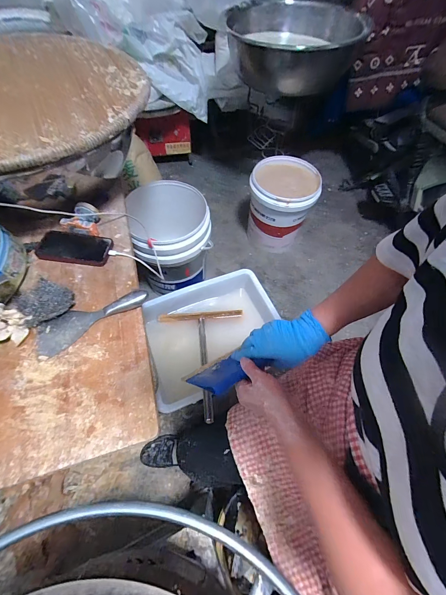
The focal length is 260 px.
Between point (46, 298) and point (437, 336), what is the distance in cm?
57.7

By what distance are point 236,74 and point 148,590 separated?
66.10 inches

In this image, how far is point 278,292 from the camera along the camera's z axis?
4.060ft

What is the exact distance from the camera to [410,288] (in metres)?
0.27

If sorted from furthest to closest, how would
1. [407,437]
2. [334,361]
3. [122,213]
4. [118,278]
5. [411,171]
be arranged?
[411,171] → [122,213] → [118,278] → [334,361] → [407,437]

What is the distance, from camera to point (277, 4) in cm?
98.8

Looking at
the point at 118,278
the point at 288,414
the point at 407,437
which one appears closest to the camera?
the point at 407,437

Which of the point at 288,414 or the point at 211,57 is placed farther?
the point at 211,57

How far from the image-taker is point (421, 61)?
111.7 cm

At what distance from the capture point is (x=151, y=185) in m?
0.94

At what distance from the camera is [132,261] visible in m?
0.59

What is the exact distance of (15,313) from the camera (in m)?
0.49

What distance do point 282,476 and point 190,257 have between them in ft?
2.30

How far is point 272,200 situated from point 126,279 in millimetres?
729

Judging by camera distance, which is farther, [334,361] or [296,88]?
[296,88]

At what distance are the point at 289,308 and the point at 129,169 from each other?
104.2cm

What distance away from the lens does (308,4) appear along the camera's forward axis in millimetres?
1049

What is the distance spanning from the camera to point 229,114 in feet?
4.94

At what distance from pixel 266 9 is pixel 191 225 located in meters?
0.93

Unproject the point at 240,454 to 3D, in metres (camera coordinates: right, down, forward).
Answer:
(0.031, 0.279, 0.474)

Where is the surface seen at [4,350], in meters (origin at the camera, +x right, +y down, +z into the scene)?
(-0.402, 0.096, 0.480)

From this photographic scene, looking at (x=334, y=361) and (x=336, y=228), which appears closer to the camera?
(x=334, y=361)

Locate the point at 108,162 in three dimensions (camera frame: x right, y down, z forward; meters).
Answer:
(-0.337, -0.399, 0.750)
